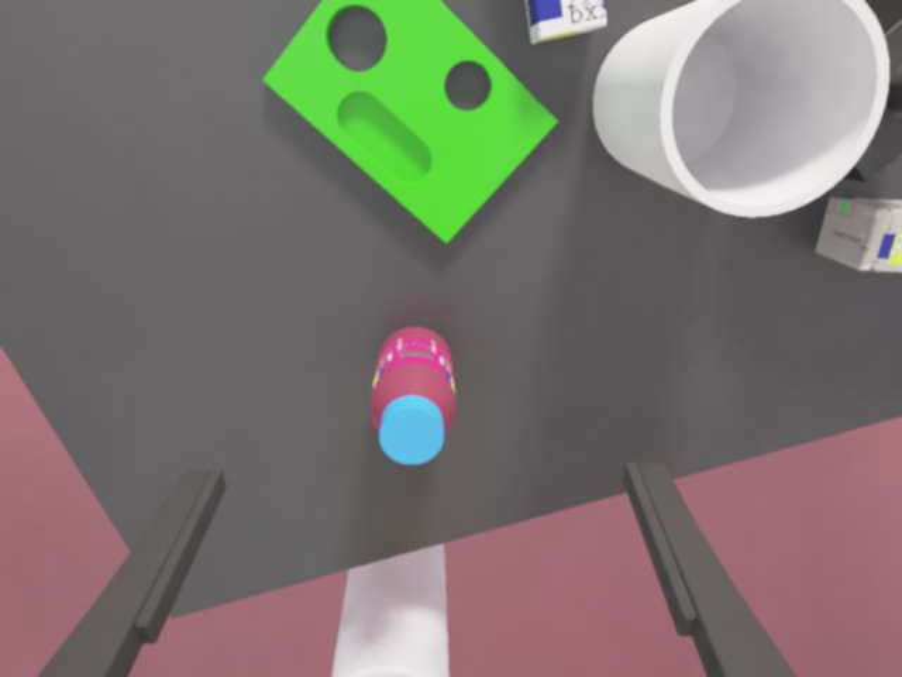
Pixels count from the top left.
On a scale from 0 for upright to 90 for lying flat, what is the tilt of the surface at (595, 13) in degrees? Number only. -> 90
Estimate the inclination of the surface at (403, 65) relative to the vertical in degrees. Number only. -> 90
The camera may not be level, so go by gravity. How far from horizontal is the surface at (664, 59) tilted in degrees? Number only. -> 90
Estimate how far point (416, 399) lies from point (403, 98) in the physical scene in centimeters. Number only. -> 15.1
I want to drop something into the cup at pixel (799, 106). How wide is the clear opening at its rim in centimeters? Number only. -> 7.4
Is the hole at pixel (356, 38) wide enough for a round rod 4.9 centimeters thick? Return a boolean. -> False
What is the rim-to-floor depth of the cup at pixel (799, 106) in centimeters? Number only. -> 10.6
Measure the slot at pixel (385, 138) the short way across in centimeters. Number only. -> 2.4
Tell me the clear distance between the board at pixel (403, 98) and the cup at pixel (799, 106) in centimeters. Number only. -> 2.0
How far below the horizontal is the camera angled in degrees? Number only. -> 68
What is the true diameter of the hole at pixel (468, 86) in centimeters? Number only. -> 2.4
